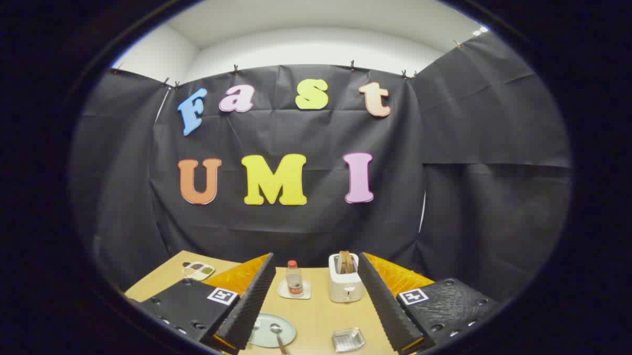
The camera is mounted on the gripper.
farther object (pixel <460, 176> | pixel <351, 230>) ... pixel <351, 230>
pixel <243, 188> distance to camera ... 88.7 cm
depth at pixel <343, 238> ... 89.4 cm
depth reading for pixel <218, 147> ... 87.6 cm
pixel <328, 240> distance from viewpoint ... 88.7 cm
pixel <421, 119> camera depth ... 89.1 cm
